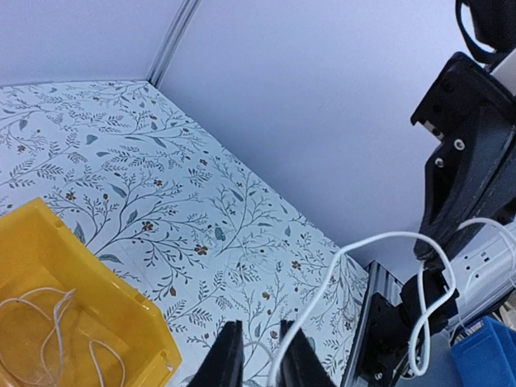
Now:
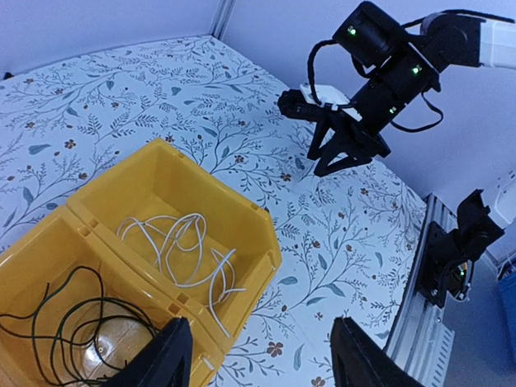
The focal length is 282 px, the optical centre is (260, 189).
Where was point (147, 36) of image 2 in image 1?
[78, 75]
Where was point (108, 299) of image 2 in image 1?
out of view
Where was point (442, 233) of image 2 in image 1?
[386, 306]
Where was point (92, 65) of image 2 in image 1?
[12, 99]
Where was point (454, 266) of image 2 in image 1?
[402, 347]
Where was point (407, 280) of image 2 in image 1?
[346, 366]
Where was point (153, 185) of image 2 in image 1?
[37, 252]
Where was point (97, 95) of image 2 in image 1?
[6, 134]
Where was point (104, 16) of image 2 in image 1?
[34, 46]
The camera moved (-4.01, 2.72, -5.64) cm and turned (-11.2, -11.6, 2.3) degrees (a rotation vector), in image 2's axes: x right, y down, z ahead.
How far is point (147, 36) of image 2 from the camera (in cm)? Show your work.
Match in image 1: (78, 75)
Lens distortion: too large to triangulate
Depth ≈ 56.8 cm
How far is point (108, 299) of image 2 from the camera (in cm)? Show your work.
Match in image 1: out of view, so can't triangulate
Depth ≈ 21.8 cm
